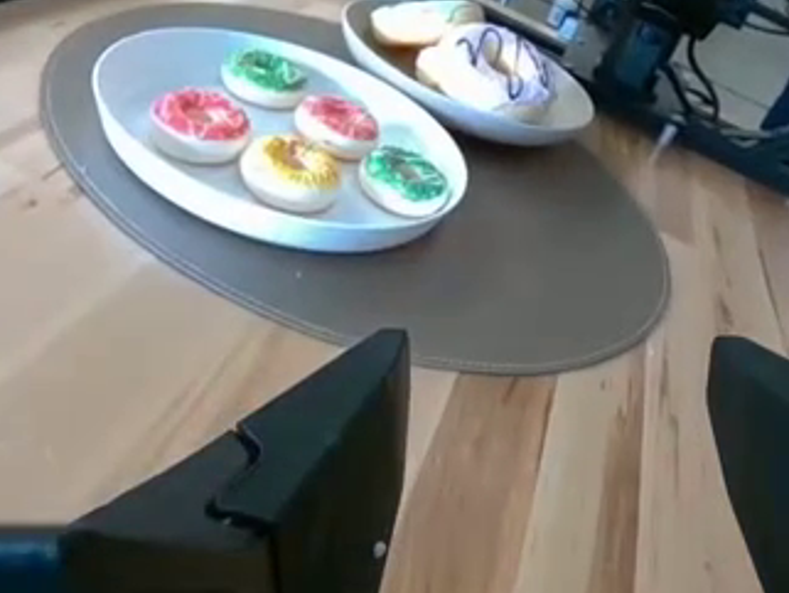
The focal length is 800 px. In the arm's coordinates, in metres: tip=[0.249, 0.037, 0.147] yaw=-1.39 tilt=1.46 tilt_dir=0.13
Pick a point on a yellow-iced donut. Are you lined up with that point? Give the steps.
Yellow-iced donut: at (288, 168)
Going straight down, the gripper lands: below the image
Error right in the image ≈ -0.079 m
Error up in the image ≈ 0.284 m
Image right, in the arm's axes = (cos(yaw), sin(yaw)) = (cos(-1.39), sin(-1.39)) = (0.180, -0.984)
Image up, in the arm's axes = (-sin(yaw), cos(yaw)) = (0.984, 0.180)
Move = error right × image right + error up × image up = -0.079 × (0.180, -0.984) + 0.284 × (0.984, 0.180) = (0.265, 0.129) m
New position = tip + move = (0.249, 0.037) + (0.265, 0.129) = (0.514, 0.166) m
Length of the move = √(0.265² + 0.129²) = 0.295 m
Lined up (within 0.02 m)? 0.295 ≥ 0.02, so no
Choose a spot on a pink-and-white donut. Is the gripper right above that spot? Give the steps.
Pink-and-white donut: at (200, 119)
Going straight down, the gripper lands: below the image
Error right in the image ≈ -0.129 m
Error up in the image ≈ 0.295 m
Image right, in the arm's axes = (cos(yaw), sin(yaw)) = (cos(-1.39), sin(-1.39)) = (0.180, -0.984)
Image up, in the arm's axes = (-sin(yaw), cos(yaw)) = (0.984, 0.180)
Move = error right × image right + error up × image up = -0.129 × (0.180, -0.984) + 0.295 × (0.984, 0.180) = (0.267, 0.180) m
New position = tip + move = (0.249, 0.037) + (0.267, 0.180) = (0.516, 0.217) m
Length of the move = √(0.267² + 0.180²) = 0.322 m
Lined up (within 0.02 m)? 0.322 ≥ 0.02, so no
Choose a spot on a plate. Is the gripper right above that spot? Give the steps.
Plate: at (163, 60)
Going straight down, the gripper lands: below the image
Error right in the image ≈ -0.171 m
Error up in the image ≈ 0.356 m
Image right, in the arm's axes = (cos(yaw), sin(yaw)) = (cos(-1.39), sin(-1.39)) = (0.180, -0.984)
Image up, in the arm's axes = (-sin(yaw), cos(yaw)) = (0.984, 0.180)
Move = error right × image right + error up × image up = -0.171 × (0.180, -0.984) + 0.356 × (0.984, 0.180) = (0.320, 0.232) m
New position = tip + move = (0.249, 0.037) + (0.320, 0.232) = (0.569, 0.269) m
Length of the move = √(0.320² + 0.232²) = 0.395 m
Lined up (within 0.02 m)? 0.395 ≥ 0.02, so no
